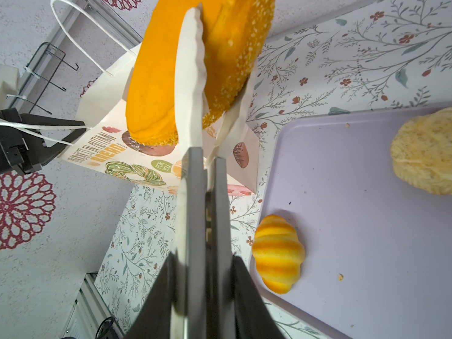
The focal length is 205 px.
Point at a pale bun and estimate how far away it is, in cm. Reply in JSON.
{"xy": [446, 150], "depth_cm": 19.4}
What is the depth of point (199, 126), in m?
0.09
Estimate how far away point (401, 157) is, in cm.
21.7
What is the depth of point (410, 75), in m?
0.28
